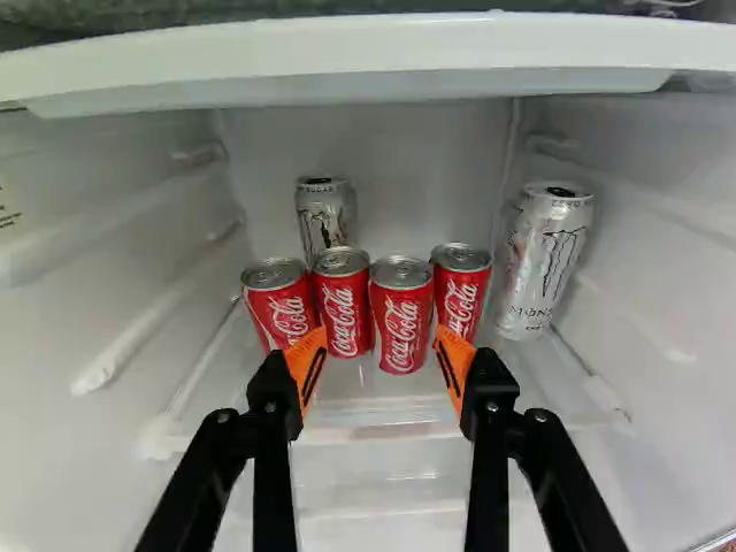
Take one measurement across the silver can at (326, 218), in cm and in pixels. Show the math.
Real span ≈ 6.0 cm
Edge pixels: (299, 222), (354, 214)
Span in the image = √((354 - 299)² + (222 - 214)²) = 56 px
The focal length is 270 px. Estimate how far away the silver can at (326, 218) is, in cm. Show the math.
Depth = focal length × real span / span in the image = 270 × 6.0 / 56 = 28.9 cm
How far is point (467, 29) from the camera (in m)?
0.092
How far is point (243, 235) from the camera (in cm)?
38.3
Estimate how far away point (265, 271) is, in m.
0.232
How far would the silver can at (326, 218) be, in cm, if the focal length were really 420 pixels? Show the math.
Depth = focal length × real span / span in the image = 420 × 6.0 / 56 = 45.0 cm
